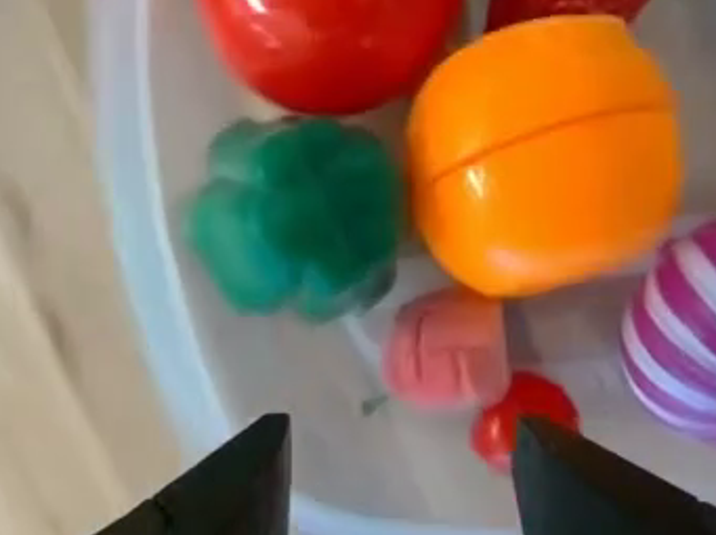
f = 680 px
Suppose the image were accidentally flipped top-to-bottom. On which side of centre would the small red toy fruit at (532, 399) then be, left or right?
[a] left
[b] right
[b] right

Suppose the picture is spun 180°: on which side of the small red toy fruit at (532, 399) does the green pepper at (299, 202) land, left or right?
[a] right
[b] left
[a] right

